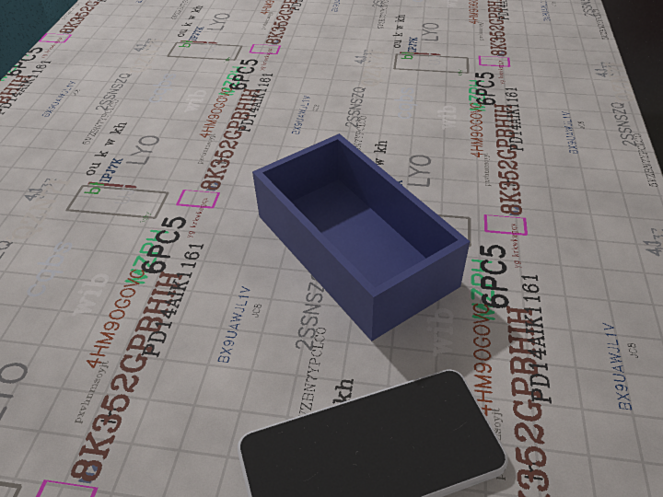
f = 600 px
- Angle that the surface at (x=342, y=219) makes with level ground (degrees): 0
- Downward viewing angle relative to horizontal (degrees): 47
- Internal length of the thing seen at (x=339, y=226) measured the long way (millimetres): 149
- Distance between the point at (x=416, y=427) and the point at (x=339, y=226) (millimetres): 188
